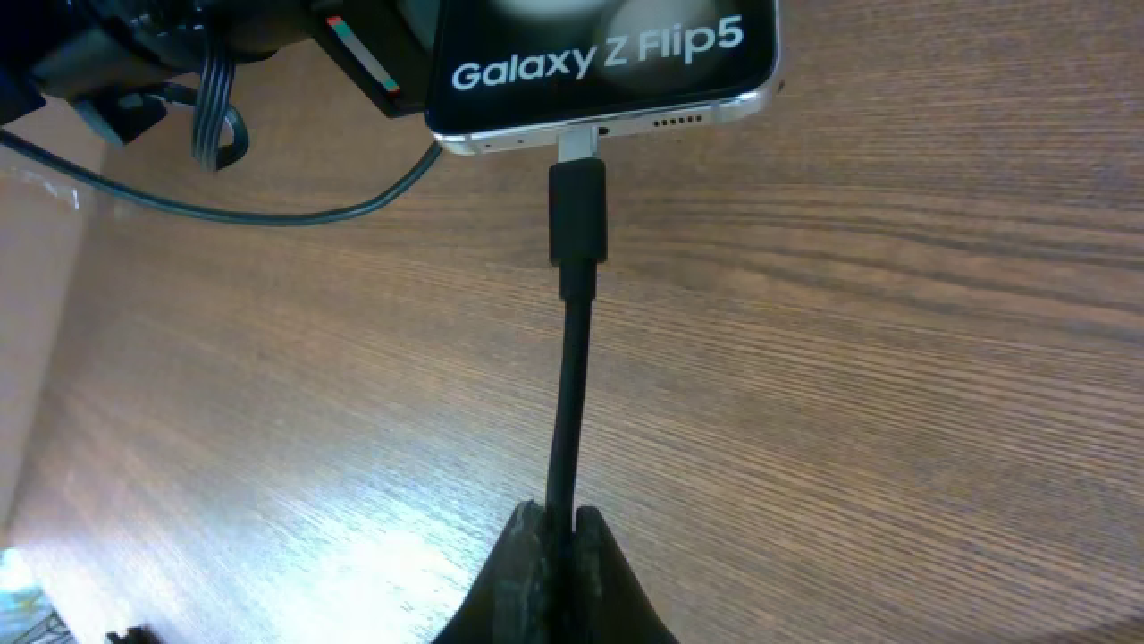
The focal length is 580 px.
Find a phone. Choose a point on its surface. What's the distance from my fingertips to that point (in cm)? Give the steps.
Where the fingertips would meet: pixel (565, 533), depth ~ 9.5 cm
Phone: pixel (626, 68), depth ~ 11.0 cm
Forward = object depth - fingertip depth = 11.0 - 9.5 = 1.5 cm
Right of the fingertips ~ 1.2 cm
Down from the fingertips ~ -8.3 cm
Total distance = sqrt(forward**2 + right**2 + down**2) = sqrt(1.5**2 + 1.2**2 + (-8.3)**2) = 8.5 cm
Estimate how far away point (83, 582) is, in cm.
51.9
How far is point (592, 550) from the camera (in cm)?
7.4
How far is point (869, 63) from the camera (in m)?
0.213
